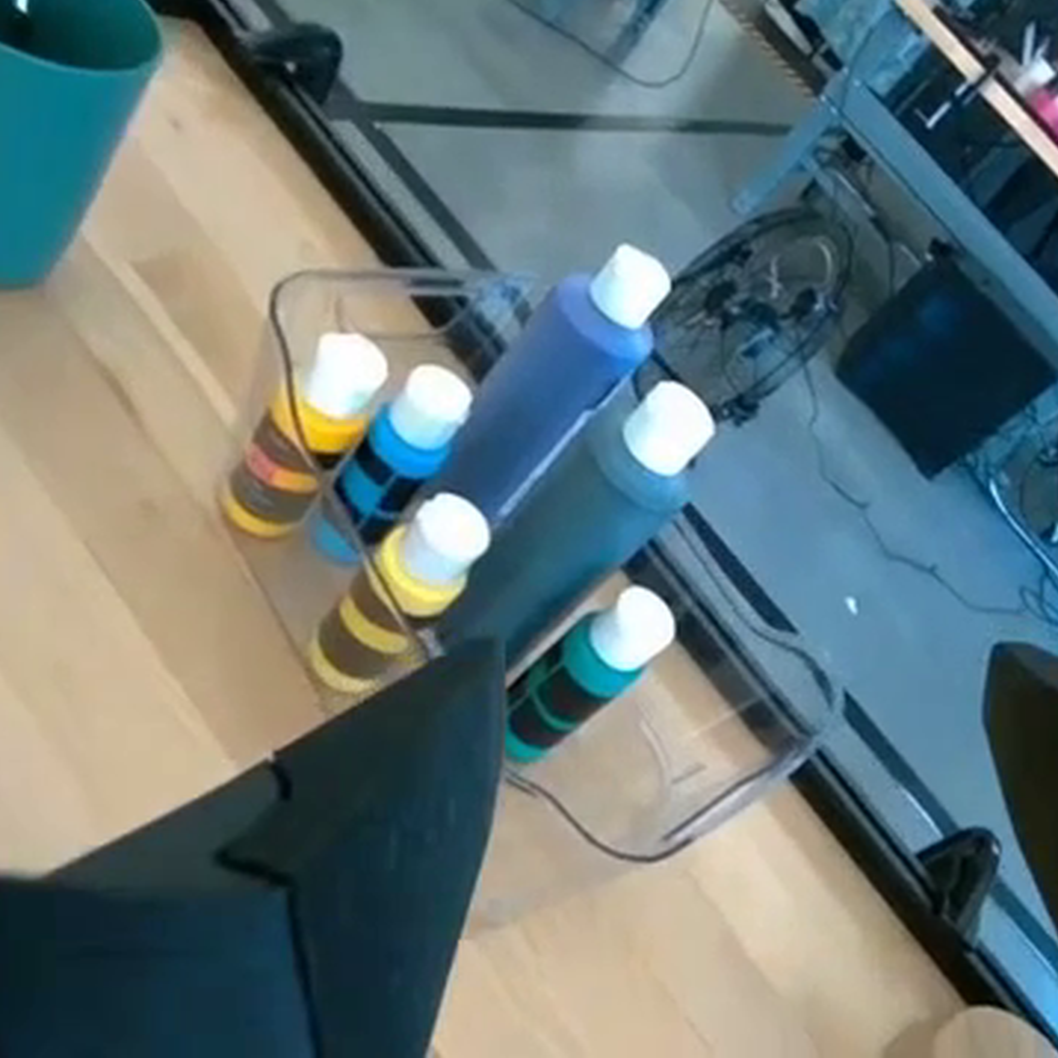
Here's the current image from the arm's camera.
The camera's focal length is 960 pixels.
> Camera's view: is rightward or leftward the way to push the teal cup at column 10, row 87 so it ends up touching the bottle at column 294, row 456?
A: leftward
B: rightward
B
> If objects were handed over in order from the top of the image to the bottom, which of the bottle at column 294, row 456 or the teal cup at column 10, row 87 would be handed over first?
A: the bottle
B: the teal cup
B
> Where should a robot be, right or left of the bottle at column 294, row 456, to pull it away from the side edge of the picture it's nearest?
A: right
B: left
A
